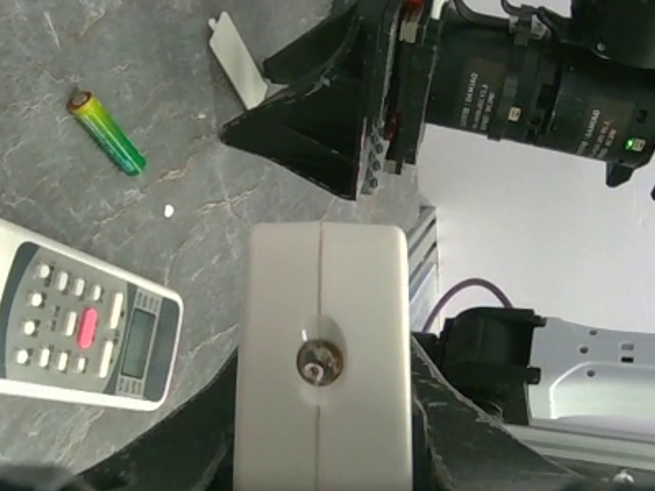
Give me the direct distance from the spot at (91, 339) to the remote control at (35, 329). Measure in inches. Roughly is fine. About 1 inch apart.
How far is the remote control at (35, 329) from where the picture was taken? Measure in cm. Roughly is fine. It's roughly 24 centimetres from the lens.
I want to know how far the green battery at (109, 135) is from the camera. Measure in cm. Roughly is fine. Approximately 28 centimetres.
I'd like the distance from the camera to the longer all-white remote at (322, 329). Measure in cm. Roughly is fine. The depth is 8 centimetres.
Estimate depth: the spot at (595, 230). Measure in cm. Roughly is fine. That's 79 centimetres.
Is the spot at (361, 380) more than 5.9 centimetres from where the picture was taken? yes
